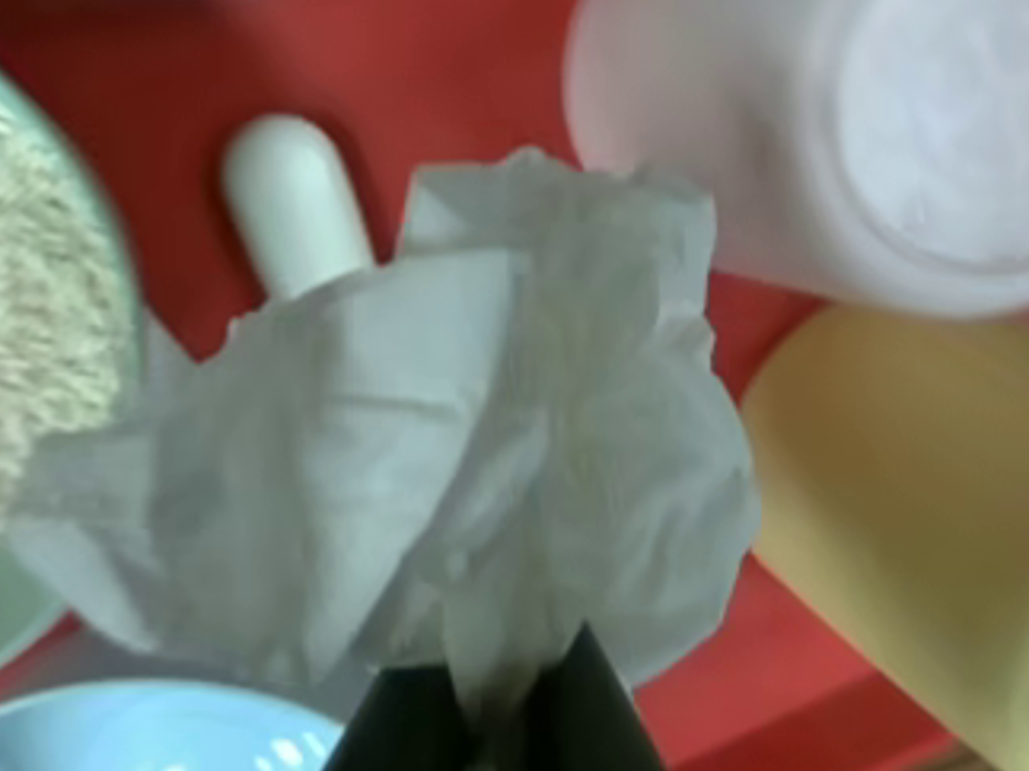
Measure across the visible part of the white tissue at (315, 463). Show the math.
Real size ≈ 6.3 cm
Edges: (18, 510), (726, 399)
Size in the image = √((726 - 18)² + (510 - 399)²) = 717 px
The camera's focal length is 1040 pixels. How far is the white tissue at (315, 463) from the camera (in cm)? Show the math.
Depth = focal length · real size / size in the image = 1040 · 6.3 / 717 = 9.1 cm
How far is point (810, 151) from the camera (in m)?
0.122
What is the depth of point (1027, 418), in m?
0.160
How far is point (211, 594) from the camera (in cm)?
8.4
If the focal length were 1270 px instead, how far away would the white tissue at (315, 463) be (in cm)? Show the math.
Depth = focal length · real size / size in the image = 1270 · 6.3 / 717 = 11.2 cm
